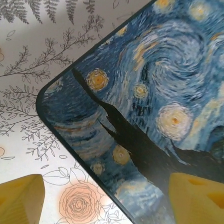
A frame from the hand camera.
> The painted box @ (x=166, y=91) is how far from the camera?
123 millimetres
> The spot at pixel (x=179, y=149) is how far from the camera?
122 millimetres
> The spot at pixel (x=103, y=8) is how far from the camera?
198 millimetres
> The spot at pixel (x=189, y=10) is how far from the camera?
129 millimetres
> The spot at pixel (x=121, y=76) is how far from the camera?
118 millimetres
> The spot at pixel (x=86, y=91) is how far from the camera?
113 millimetres
